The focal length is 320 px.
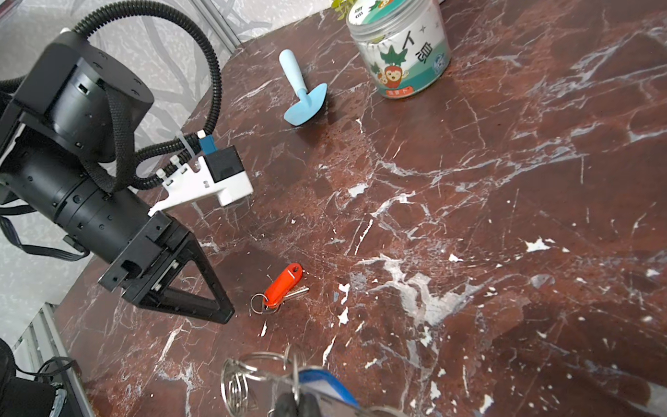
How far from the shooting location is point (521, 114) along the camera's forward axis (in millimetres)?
293

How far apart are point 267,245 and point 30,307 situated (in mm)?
614

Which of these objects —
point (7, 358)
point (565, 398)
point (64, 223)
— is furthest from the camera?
point (7, 358)

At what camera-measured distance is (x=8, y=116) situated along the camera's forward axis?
0.617 feet

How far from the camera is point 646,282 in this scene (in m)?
0.20

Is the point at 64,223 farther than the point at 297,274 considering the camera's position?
No

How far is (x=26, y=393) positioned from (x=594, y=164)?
60.4 centimetres

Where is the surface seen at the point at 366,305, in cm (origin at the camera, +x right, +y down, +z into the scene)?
(2.5, 7.4, 26.4)

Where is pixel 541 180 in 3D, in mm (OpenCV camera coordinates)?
(146, -18, 254)

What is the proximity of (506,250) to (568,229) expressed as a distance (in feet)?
0.12

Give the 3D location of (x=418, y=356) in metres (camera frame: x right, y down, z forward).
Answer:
(0.056, 0.095, 0.225)

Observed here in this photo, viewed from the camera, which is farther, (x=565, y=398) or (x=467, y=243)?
(x=467, y=243)

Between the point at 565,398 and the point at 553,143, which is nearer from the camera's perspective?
the point at 565,398

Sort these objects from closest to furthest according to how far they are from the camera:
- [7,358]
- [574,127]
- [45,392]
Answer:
1. [574,127]
2. [7,358]
3. [45,392]

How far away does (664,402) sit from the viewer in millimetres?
169

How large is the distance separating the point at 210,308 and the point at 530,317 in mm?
234

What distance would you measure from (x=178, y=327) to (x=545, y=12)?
489 mm

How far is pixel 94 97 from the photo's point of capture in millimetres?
204

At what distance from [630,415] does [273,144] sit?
1.363 ft

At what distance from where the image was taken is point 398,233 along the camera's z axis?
28.6 centimetres

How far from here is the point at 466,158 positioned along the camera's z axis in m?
0.29

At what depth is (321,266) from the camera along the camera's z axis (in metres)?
0.31

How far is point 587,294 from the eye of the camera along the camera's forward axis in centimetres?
20.5
